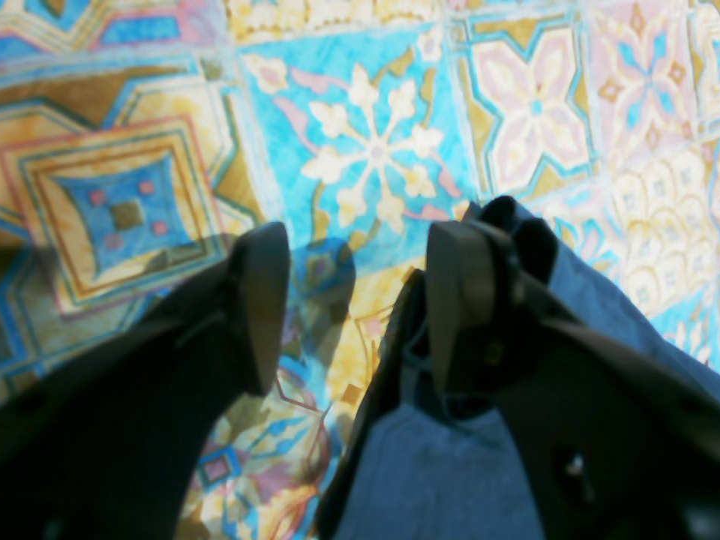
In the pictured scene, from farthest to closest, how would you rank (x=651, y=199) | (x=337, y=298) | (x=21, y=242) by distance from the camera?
(x=651, y=199) > (x=337, y=298) > (x=21, y=242)

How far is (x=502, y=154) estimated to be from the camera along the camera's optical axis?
0.607 ft

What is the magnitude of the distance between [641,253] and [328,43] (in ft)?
0.66

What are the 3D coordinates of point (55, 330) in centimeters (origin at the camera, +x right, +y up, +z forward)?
(-8.9, -1.8, 12.1)

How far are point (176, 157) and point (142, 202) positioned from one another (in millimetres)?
18

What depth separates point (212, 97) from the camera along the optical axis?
0.14 metres

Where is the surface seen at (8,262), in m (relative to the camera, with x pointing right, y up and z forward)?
(-0.099, 0.002, 0.117)

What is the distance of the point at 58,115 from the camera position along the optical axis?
120 millimetres

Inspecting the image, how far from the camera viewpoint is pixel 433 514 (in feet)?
0.56

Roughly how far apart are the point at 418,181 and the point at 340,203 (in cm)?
3.6

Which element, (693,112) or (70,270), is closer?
(70,270)

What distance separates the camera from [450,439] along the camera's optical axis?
6.71 inches

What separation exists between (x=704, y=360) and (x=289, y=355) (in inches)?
10.81

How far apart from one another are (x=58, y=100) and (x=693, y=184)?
31.9cm

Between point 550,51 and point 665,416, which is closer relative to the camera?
point 665,416

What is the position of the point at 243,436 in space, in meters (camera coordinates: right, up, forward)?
(-0.041, -0.059, 0.143)

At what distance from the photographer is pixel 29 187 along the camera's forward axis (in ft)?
0.39

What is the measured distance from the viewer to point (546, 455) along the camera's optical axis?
0.08 meters

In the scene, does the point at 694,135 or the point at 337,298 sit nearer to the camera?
the point at 337,298

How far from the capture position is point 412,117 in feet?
0.55

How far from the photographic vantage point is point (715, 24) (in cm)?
25.1

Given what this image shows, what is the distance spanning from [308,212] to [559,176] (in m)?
0.13

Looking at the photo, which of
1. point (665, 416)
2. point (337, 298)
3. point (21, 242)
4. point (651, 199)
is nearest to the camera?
point (665, 416)
